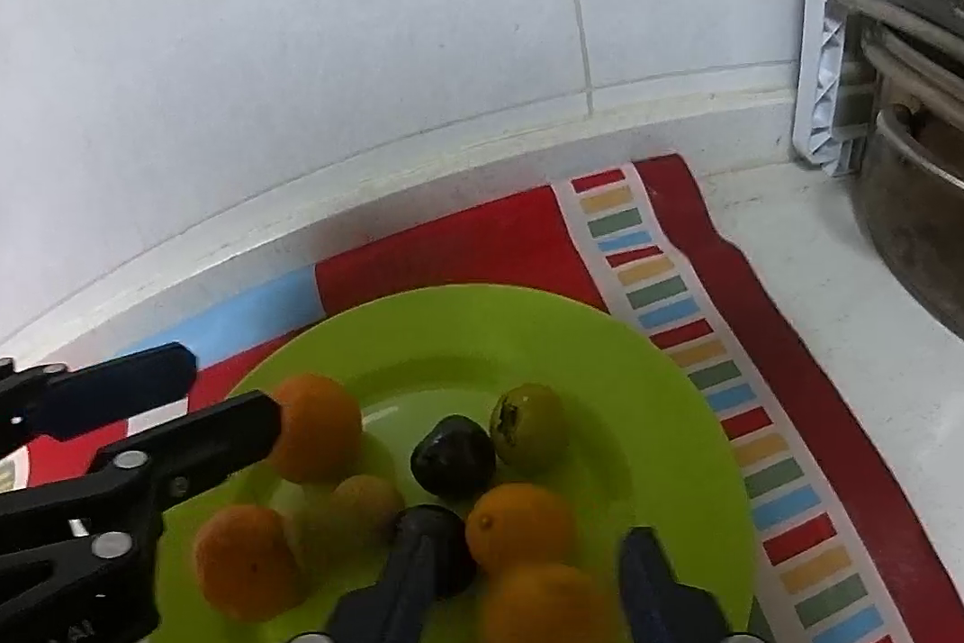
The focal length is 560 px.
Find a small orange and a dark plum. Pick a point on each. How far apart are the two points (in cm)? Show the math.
Small orange: at (523, 527), depth ≈ 15.2 cm
Dark plum: at (453, 457), depth ≈ 17.9 cm
Offset across the image ≈ 2.8 cm
Depth offset = 17.9 − 15.2 = 2.7 cm
Distance = √(offset across the image² + depth offset²) = √(2.8² + 2.7²) = 3.9 cm
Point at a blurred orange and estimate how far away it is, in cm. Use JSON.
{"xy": [550, 626], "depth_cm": 12.1}
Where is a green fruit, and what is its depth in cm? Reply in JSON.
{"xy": [529, 425], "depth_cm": 17.7}
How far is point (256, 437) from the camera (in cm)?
12.8
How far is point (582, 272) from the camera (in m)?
0.25
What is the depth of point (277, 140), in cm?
22.9
